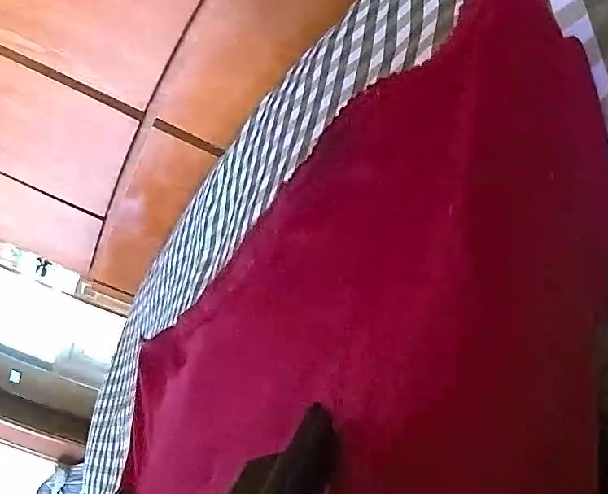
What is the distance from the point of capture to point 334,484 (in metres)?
0.109

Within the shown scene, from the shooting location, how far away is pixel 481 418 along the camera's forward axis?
87mm

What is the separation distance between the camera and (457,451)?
0.284 feet

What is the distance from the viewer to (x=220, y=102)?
678mm

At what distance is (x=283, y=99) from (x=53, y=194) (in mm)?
734

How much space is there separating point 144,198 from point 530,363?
3.026 feet

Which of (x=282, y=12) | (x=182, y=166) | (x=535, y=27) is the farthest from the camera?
(x=182, y=166)

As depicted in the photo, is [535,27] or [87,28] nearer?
[535,27]

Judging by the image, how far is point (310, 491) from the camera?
0.329 feet

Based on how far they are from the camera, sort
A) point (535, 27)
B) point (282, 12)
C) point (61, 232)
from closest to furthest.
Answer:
1. point (535, 27)
2. point (282, 12)
3. point (61, 232)

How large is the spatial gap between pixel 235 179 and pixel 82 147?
1.475 ft

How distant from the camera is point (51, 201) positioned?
1013 mm

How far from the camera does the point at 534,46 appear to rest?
125 mm

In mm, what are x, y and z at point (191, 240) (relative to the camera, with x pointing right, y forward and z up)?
(-154, 670, 10)

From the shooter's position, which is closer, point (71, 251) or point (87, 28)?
point (87, 28)

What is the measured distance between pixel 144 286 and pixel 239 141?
472 mm

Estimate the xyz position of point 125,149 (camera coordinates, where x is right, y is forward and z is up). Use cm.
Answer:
(-31.1, 81.0, 16.6)

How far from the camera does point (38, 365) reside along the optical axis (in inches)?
147.23

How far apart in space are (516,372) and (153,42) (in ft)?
2.092

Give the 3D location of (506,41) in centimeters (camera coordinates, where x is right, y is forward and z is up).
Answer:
(5.4, 12.6, 6.0)

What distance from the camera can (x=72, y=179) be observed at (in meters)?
0.920

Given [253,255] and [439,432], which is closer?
[439,432]

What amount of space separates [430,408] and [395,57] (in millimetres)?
249
